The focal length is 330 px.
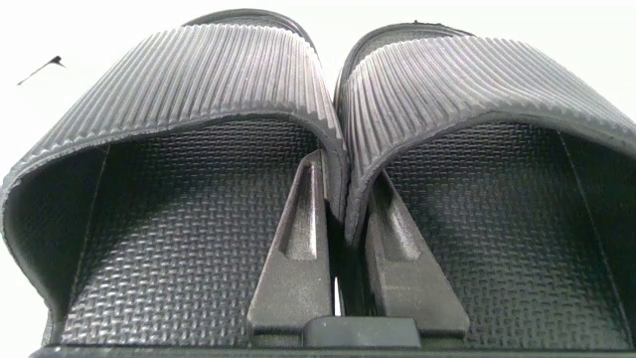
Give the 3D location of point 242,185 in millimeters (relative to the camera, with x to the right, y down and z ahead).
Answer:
(-33, 4, 149)

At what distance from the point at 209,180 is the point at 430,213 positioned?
101mm

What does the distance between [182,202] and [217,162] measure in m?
0.02

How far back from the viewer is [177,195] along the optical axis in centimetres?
14.7

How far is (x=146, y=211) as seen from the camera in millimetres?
141

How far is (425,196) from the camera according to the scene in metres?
0.14

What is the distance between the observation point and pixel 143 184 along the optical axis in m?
0.15

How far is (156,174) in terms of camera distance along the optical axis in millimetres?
148

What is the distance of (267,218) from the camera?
0.469 feet

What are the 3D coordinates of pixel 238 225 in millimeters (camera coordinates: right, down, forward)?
(-33, 21, 140)

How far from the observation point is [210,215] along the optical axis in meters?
0.14

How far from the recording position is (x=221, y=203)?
143 mm
